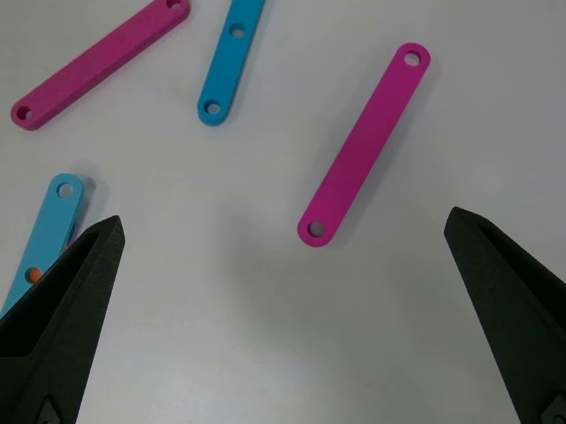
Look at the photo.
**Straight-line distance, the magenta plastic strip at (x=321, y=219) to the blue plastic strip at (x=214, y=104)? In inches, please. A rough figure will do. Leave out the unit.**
4

